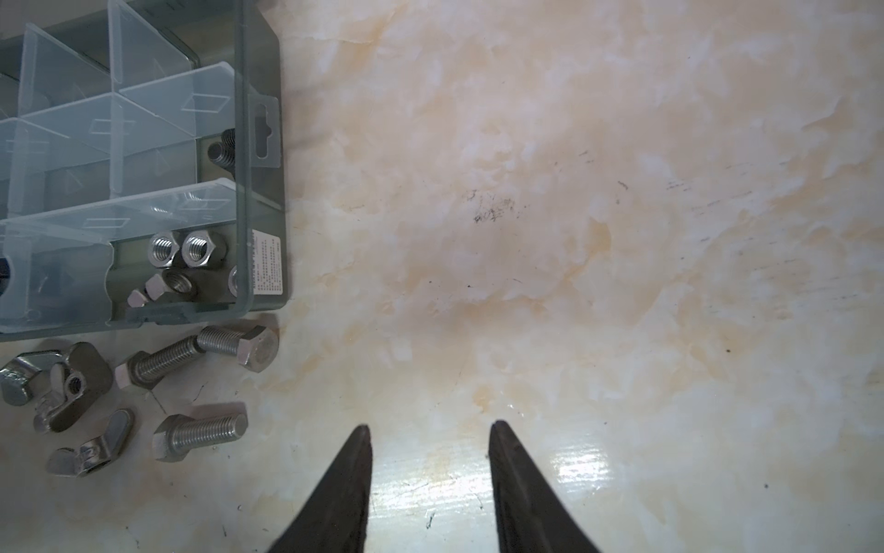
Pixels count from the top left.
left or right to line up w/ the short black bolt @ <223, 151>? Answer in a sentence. Horizontally, the short black bolt @ <223, 151> is offset from the gripper to the left.
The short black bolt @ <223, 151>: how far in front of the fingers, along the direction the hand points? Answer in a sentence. Along the gripper's pointing direction, the short black bolt @ <223, 151> lies ahead of the fingertips by 14.2 cm.
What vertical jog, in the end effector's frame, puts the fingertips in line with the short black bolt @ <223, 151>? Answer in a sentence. In the gripper's own frame, the short black bolt @ <223, 151>'s up/down displacement from the approach line is 6.3 cm up.
